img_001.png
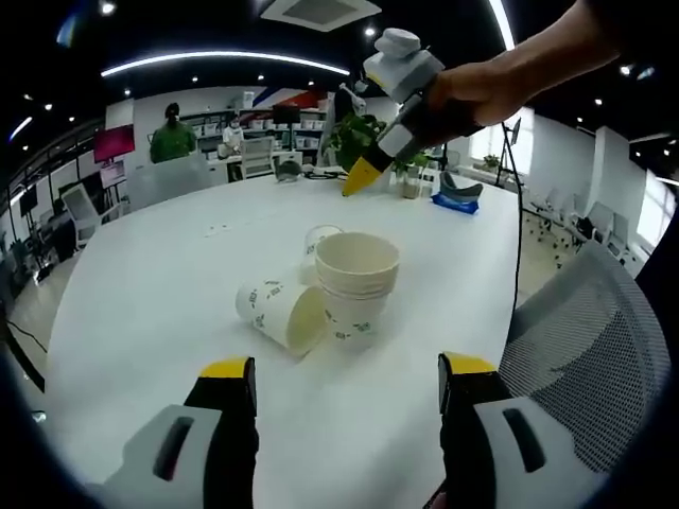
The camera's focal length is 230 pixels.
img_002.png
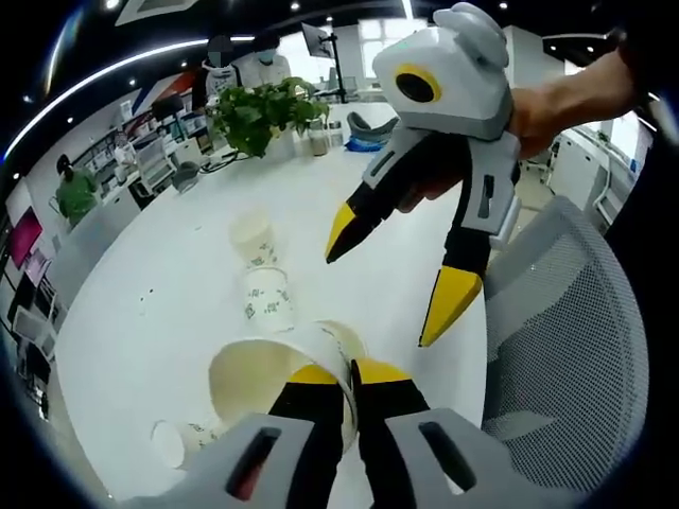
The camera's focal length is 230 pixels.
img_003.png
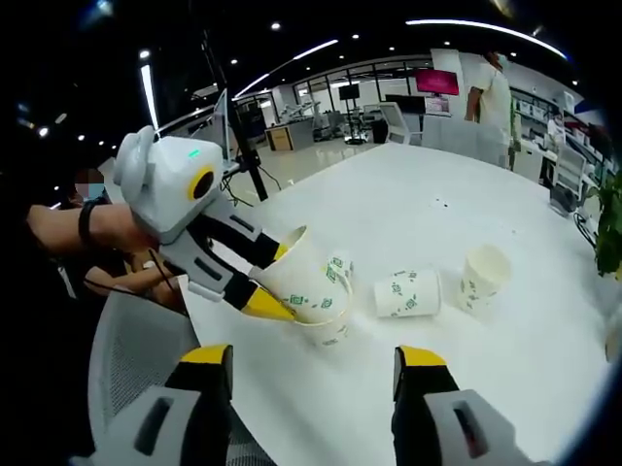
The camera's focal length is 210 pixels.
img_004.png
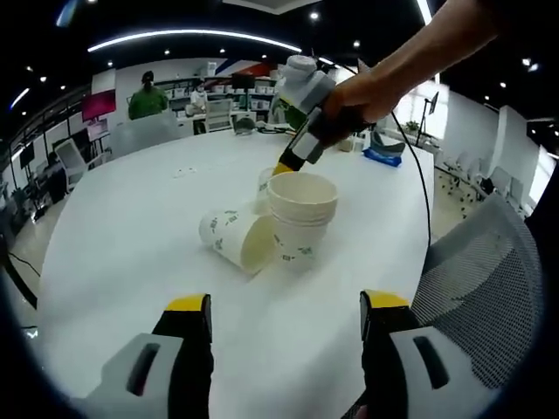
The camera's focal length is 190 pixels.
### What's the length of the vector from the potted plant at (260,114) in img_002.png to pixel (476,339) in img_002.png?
70.1 cm

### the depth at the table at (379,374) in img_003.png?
20.3 cm

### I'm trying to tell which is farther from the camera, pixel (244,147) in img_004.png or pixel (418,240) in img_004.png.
pixel (244,147) in img_004.png

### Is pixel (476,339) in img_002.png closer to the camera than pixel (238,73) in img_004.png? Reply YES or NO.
YES

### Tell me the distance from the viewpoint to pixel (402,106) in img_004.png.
379.3 cm

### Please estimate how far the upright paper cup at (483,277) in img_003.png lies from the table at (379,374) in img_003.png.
17.2 cm

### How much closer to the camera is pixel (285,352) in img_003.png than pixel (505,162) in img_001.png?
205.1 cm

